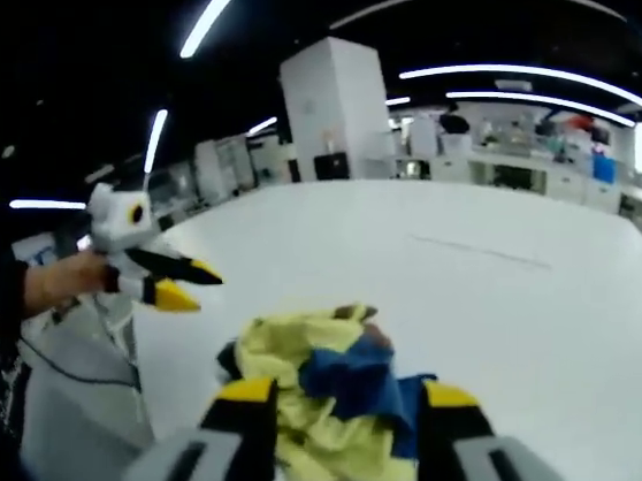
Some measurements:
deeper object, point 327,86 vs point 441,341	Point 327,86
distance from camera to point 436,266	15 in
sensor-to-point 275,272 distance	19 in
